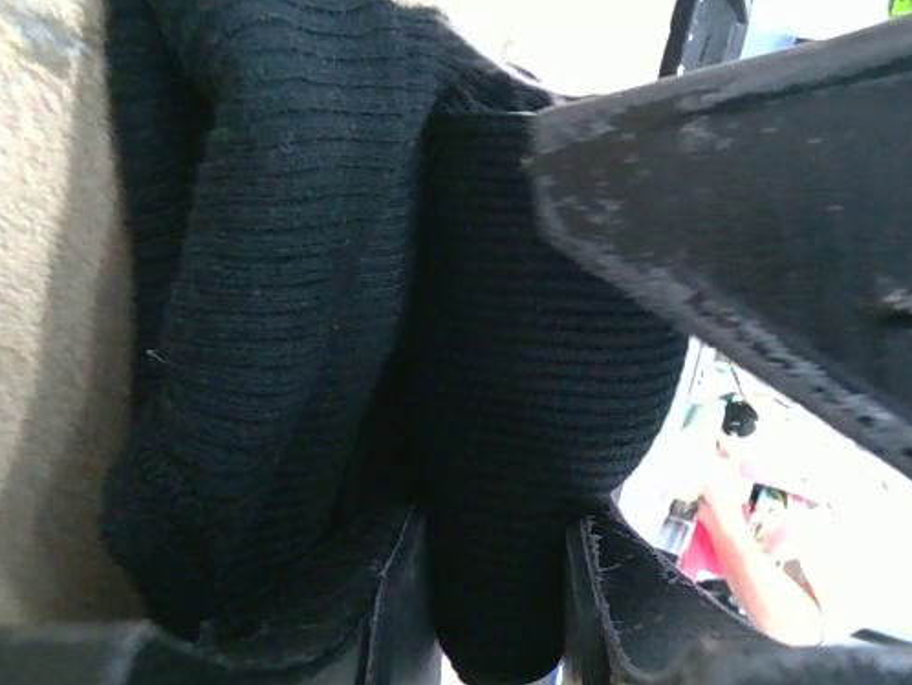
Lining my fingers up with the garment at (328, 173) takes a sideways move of 1.4cm to the left.
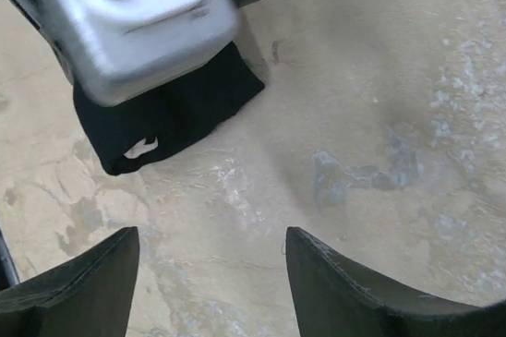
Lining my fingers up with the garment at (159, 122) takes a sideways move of 3.0cm to the left.
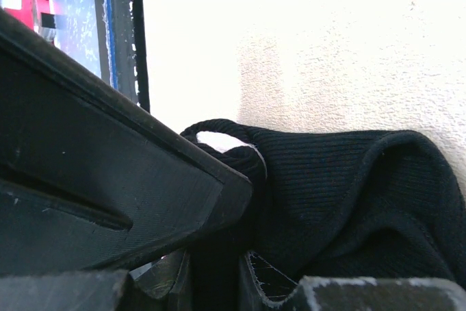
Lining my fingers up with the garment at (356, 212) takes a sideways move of 4.5cm to the right.
